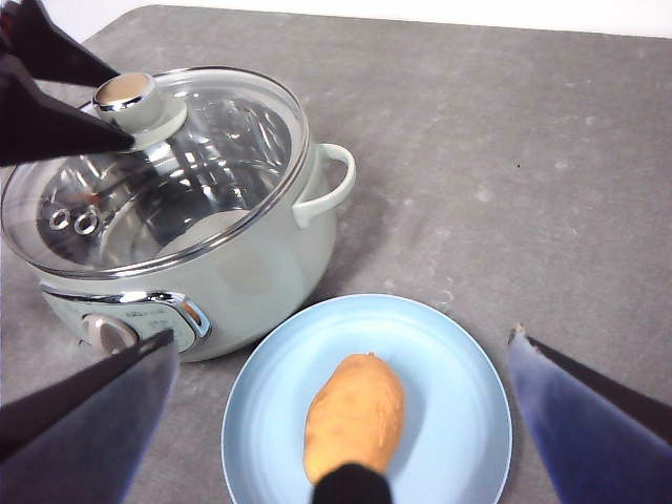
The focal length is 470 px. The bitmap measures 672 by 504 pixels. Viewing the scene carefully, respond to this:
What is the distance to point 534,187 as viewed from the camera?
0.472 m

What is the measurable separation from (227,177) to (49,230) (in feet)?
0.520

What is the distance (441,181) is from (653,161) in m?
0.205

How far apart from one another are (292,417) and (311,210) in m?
0.156

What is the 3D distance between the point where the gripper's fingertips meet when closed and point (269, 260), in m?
0.213

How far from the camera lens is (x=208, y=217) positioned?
1.570ft

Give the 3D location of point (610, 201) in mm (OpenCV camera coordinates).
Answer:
(250, -46, 447)

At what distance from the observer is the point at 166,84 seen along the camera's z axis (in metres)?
0.415

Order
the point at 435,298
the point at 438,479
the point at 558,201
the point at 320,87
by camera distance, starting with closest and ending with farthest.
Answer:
the point at 438,479
the point at 435,298
the point at 558,201
the point at 320,87

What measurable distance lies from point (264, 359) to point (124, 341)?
102 millimetres

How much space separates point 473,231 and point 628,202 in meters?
0.144

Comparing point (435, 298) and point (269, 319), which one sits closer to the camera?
point (269, 319)

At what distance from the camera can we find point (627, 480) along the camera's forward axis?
8.7 centimetres

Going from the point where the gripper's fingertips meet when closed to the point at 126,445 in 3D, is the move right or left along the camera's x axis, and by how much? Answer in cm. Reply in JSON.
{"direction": "left", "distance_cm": 4.7}

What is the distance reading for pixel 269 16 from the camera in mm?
811

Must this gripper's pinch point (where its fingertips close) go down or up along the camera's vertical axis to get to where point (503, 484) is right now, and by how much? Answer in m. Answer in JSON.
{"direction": "down", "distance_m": 0.118}

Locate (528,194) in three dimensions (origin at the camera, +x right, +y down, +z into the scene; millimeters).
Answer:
(181, -55, 468)

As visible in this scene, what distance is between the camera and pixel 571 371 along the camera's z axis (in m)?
0.106

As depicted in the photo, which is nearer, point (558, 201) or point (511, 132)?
point (558, 201)

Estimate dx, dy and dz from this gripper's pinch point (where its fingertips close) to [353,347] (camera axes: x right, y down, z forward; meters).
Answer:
(0.007, 0.053, 0.252)

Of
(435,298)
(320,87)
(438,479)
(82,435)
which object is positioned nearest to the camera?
(82,435)

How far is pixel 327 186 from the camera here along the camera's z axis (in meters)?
0.373

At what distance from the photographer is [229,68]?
0.415 meters

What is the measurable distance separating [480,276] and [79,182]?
359 millimetres

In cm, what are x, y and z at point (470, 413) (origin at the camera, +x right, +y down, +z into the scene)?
(9.0, 11.6, 33.9)

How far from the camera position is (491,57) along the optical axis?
2.058ft

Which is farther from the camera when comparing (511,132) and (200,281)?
(511,132)
